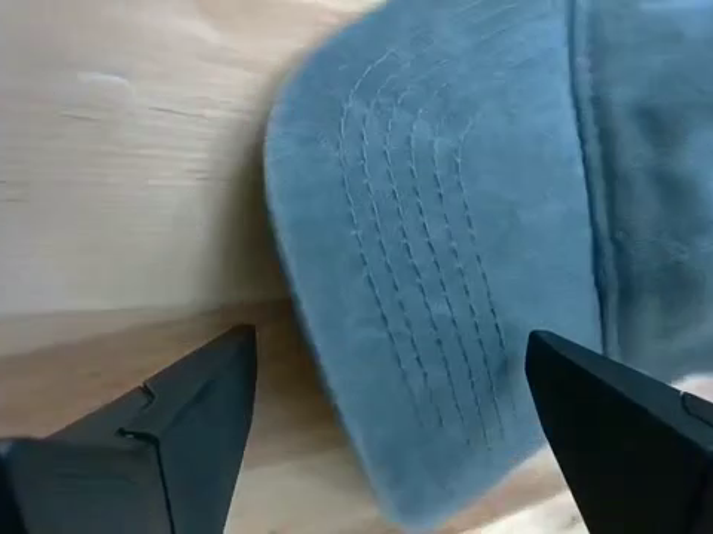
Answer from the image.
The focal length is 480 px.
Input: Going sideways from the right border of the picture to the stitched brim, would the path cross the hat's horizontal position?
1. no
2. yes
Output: 2
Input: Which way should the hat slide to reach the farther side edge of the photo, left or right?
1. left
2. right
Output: 1
